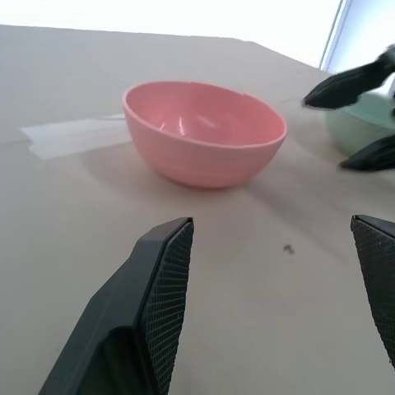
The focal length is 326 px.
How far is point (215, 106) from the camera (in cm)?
34.1
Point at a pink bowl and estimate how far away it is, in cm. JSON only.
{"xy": [203, 132], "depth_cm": 33.8}
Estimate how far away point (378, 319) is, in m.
0.08
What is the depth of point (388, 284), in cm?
7.9
